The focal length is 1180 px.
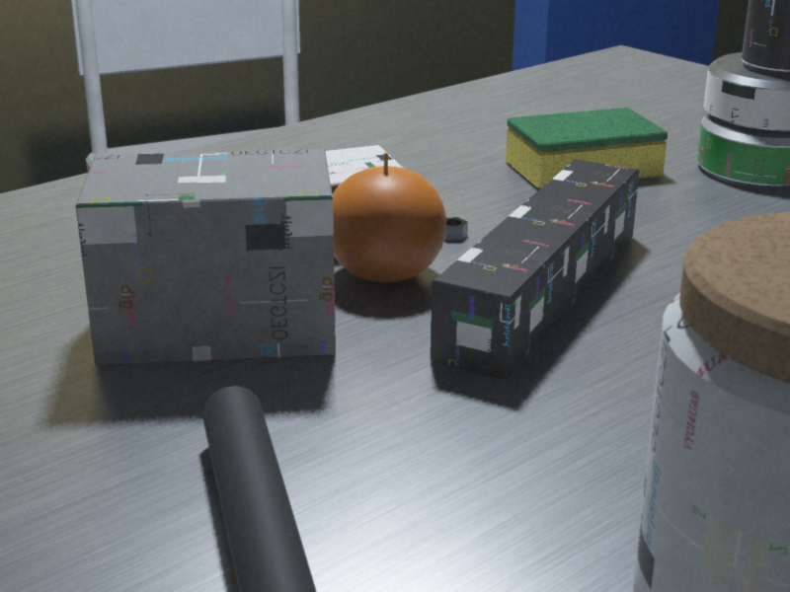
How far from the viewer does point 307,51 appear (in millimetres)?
2943

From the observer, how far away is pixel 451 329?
550 mm

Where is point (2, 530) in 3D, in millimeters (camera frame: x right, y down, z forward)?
(-147, 88, 444)

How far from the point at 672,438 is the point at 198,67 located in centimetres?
266.5

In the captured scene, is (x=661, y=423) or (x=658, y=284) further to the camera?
(x=658, y=284)

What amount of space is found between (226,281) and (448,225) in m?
0.19

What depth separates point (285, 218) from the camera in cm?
53.5

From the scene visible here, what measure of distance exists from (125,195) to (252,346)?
9.2 cm

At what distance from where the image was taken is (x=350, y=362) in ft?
1.84

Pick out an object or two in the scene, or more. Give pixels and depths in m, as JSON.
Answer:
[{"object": "sponge", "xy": [585, 140], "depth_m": 0.766}, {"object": "nut", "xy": [456, 229], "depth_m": 0.692}]

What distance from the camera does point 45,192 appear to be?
765 mm

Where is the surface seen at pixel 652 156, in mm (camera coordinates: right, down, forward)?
(170, -93, 785)

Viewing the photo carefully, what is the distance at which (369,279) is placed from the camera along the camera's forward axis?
2.067ft

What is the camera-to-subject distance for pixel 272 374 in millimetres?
551

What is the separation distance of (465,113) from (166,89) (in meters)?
2.04

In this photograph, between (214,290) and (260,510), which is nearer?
(260,510)

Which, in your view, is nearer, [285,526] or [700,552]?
[700,552]

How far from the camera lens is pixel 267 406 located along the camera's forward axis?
20.70 inches
